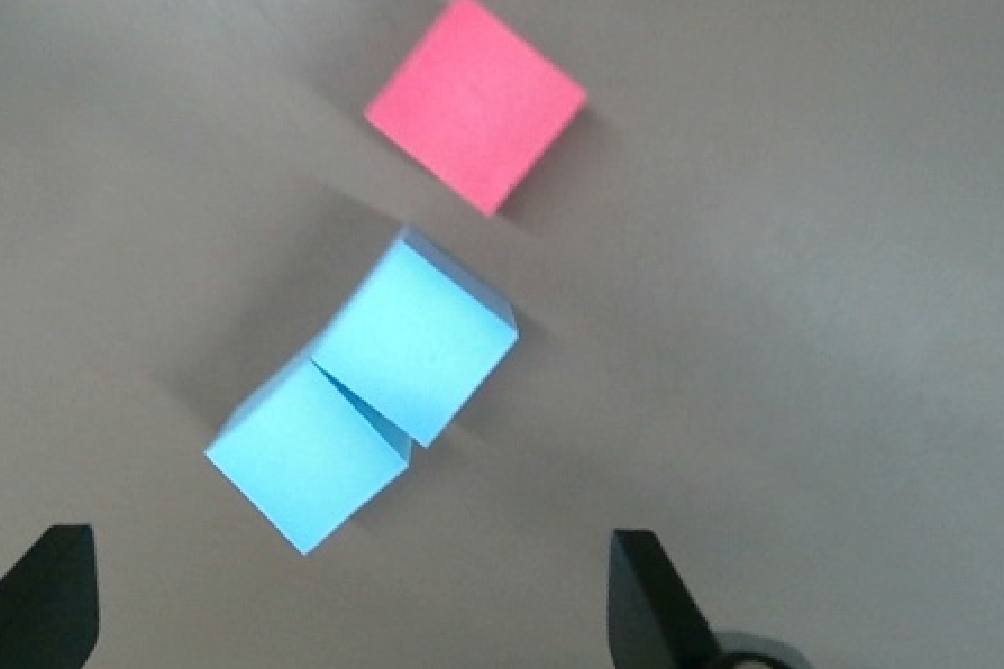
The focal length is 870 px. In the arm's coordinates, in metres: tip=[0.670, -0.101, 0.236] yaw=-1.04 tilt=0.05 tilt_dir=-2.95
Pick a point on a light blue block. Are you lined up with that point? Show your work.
Light blue block: at (423, 331)
Where the gripper would land: (389, 342)
Offset right in the image ~ 0.013 m
Offset up in the image ~ 0.005 m
Image right, in the arm's axes = (cos(yaw), sin(yaw)) = (cos(-1.04), sin(-1.04)) = (0.506, -0.862)
Image up, in the arm's axes = (-sin(yaw), cos(yaw)) = (0.862, 0.506)
Move = offset right * image right + offset up * image up = 0.013 * (0.506, -0.862) + 0.005 * (0.862, 0.506) = (0.011, -0.009) m
New position = tip + move = (0.670, -0.101) + (0.011, -0.009) = (0.681, -0.110) m
Length of the move = sqrt(0.011**2 + (-0.009)**2) = 0.014 m
Lined up (within 0.02 m)? 0.014 < 0.02, so yes
